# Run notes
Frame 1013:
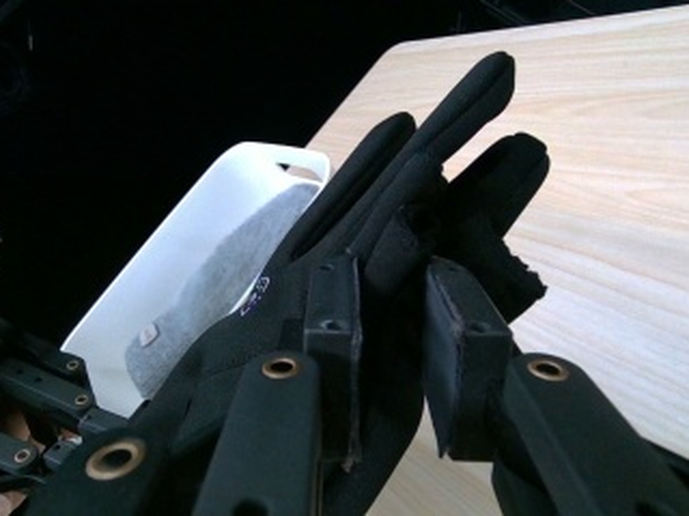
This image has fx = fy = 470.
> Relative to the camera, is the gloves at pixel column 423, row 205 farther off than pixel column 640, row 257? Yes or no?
No.
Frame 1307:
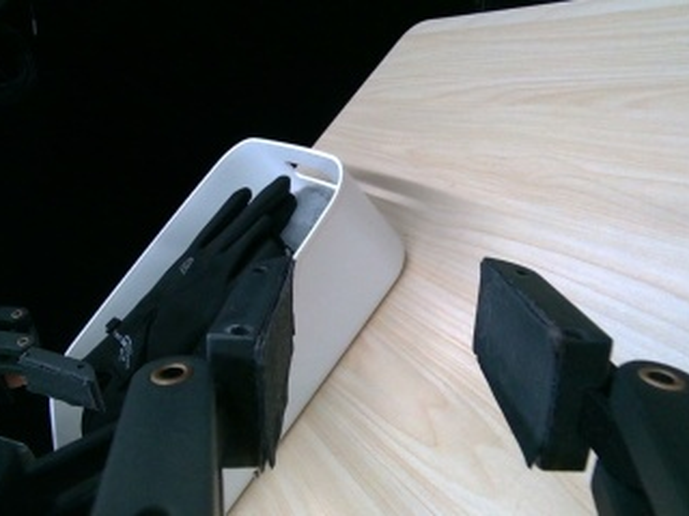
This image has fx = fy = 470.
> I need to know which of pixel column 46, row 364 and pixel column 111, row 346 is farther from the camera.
That's pixel column 111, row 346.
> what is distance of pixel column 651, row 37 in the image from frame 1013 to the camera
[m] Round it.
It's 0.36 m away.
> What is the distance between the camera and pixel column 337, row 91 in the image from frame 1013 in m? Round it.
About 1.27 m.
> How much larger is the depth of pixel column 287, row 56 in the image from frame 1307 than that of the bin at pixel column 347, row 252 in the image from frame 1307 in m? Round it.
By about 0.79 m.
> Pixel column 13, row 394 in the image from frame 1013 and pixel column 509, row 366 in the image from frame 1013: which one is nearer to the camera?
Pretty sure it's pixel column 509, row 366 in the image from frame 1013.
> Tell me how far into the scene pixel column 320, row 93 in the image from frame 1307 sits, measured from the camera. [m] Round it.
It's roughly 1.17 m from the lens.
